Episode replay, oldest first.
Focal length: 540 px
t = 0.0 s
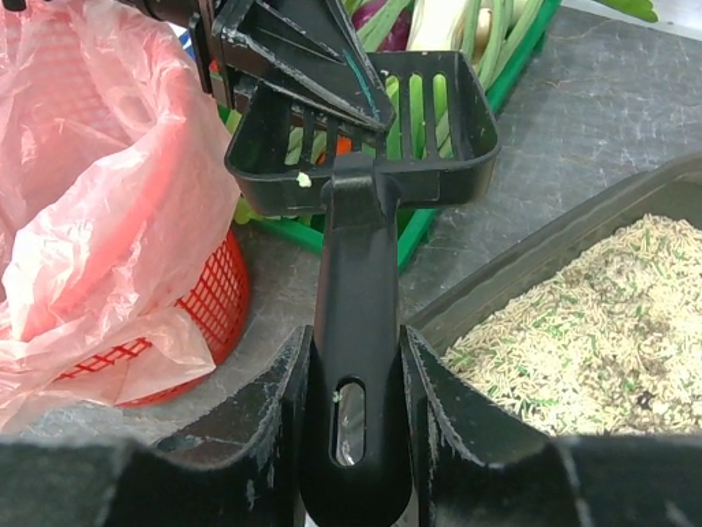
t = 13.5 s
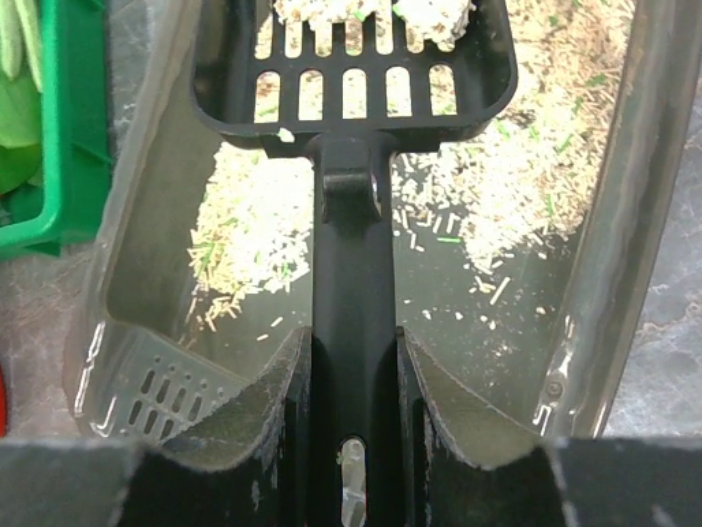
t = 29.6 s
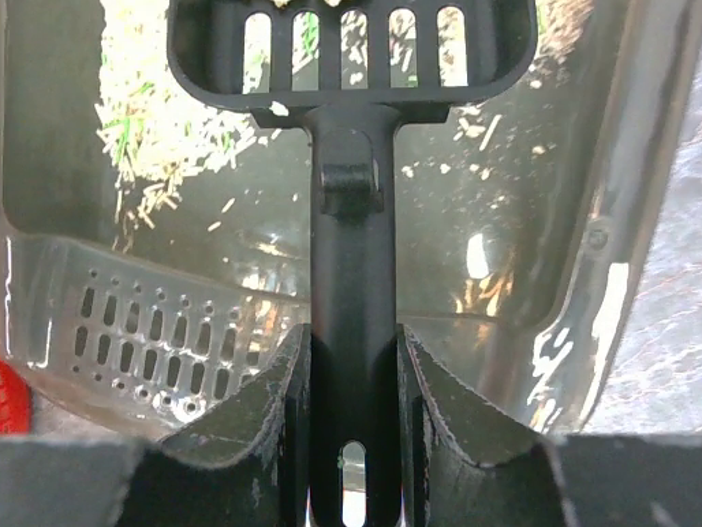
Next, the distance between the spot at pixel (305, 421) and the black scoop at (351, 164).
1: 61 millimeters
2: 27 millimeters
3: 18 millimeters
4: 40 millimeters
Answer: 1
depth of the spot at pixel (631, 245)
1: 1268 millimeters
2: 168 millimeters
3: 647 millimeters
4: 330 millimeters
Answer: 2
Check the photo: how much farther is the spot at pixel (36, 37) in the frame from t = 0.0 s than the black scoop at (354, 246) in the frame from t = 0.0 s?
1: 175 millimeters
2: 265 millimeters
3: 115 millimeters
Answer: 1
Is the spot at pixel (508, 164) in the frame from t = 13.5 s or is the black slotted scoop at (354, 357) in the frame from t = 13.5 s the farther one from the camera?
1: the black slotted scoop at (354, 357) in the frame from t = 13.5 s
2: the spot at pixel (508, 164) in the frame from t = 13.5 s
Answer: 2
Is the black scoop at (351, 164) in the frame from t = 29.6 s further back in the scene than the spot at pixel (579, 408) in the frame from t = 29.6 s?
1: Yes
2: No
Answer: 2
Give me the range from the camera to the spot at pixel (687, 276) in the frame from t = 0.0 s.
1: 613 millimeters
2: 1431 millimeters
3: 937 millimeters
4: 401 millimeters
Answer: 4
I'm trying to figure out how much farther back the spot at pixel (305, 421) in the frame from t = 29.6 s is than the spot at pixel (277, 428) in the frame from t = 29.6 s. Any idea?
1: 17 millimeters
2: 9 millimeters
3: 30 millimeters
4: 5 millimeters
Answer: 3
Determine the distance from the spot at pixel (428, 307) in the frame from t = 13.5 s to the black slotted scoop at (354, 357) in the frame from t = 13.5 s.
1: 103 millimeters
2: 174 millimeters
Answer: 2
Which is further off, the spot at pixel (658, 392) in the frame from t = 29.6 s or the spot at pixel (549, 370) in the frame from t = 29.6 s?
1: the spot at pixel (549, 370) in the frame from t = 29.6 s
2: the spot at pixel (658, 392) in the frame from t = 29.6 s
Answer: 2
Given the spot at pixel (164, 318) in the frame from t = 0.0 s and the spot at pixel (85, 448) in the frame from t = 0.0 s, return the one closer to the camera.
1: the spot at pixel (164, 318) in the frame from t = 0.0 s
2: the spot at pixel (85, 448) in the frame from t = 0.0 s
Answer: 2
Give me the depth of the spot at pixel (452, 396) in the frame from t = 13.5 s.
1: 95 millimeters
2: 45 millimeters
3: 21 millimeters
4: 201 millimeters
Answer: 1
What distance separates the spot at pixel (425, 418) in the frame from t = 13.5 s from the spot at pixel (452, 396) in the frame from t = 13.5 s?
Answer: 11 millimeters.
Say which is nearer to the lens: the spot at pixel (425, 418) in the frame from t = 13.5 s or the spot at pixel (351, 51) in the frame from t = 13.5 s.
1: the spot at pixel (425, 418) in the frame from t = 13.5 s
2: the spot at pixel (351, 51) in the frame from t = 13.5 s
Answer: 1
